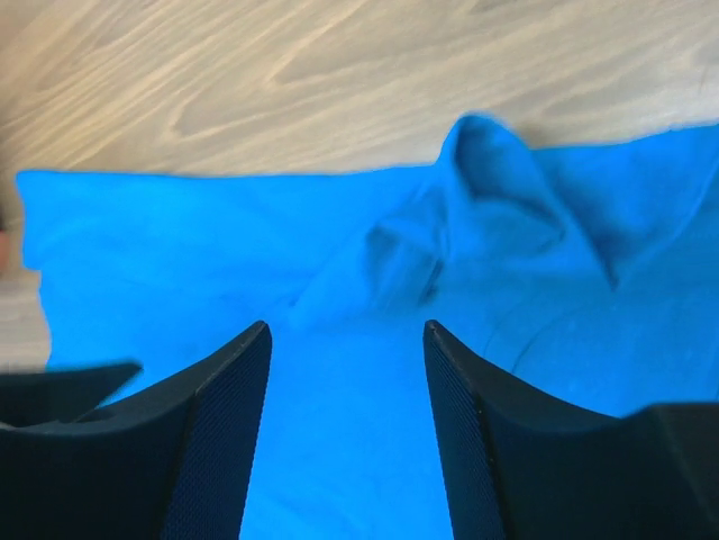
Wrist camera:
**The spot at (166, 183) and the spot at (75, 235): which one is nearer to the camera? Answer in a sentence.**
Looking at the spot at (166, 183) and the spot at (75, 235), the camera sits closer to the spot at (166, 183).

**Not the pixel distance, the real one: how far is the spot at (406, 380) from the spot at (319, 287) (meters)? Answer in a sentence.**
Going straight from the spot at (406, 380) to the spot at (319, 287) covers 0.077 metres.

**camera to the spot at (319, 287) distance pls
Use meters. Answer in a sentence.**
The image puts the spot at (319, 287) at a depth of 0.257 metres.

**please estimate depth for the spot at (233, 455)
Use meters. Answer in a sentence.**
From the viewpoint of this photo, the spot at (233, 455) is 0.105 metres away.

